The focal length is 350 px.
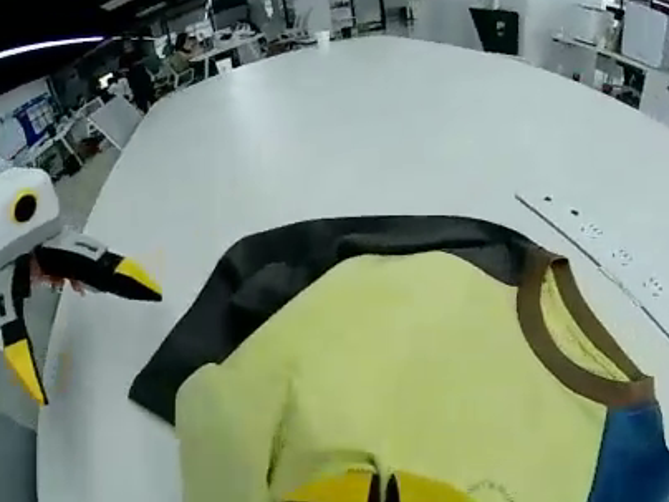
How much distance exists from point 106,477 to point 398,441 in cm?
22.6

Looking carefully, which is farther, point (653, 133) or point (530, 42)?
point (530, 42)

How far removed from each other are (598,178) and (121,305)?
1.924 ft

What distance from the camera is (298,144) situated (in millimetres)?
521

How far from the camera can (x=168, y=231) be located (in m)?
0.418

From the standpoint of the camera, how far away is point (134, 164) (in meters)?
0.693

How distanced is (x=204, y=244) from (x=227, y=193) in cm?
10.5

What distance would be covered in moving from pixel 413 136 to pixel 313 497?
1.569 feet

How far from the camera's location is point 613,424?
14.6 cm

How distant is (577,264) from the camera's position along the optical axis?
254mm

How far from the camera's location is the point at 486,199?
1.117 ft

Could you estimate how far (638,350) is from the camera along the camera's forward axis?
0.589ft

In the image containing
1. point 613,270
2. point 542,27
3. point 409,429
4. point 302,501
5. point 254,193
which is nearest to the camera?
point 302,501

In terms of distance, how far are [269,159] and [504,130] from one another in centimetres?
35.5

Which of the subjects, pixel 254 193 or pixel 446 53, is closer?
pixel 254 193

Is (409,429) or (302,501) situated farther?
(409,429)

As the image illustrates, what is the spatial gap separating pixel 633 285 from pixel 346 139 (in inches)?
16.28

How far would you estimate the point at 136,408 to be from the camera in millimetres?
231

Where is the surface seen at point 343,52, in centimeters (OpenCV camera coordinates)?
(1.1, -77.4, 120.2)

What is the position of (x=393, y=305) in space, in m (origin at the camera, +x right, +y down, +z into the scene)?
(0.042, 0.039, 0.244)

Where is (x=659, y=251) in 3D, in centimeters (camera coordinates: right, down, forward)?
(32.6, -1.7, 24.4)

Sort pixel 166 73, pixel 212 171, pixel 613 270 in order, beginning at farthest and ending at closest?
pixel 166 73
pixel 212 171
pixel 613 270

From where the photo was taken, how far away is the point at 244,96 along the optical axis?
883 millimetres
